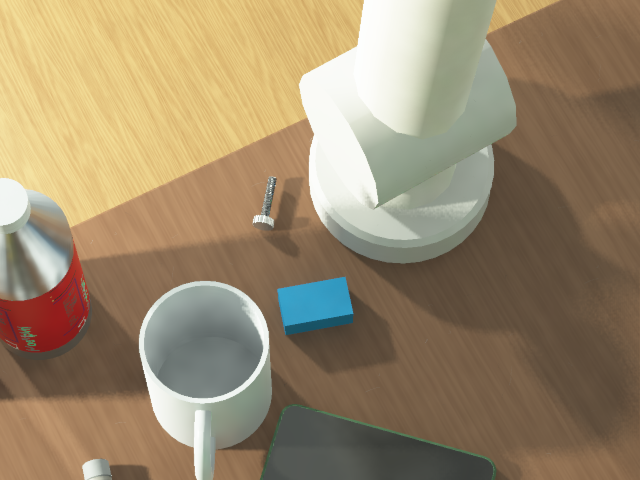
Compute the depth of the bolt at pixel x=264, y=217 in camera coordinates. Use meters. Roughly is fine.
Approximately 1.3 m.
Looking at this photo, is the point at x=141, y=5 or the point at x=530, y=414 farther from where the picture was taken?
The point at x=141, y=5, it's more distant.
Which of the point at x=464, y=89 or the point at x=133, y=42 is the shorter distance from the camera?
I'd say the point at x=464, y=89.
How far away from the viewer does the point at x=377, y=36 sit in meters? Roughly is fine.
Approximately 1.1 m.
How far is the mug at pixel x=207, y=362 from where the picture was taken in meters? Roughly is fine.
It's about 1.3 m away.
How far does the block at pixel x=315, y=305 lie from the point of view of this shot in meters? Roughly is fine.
It's roughly 1.3 m from the lens.
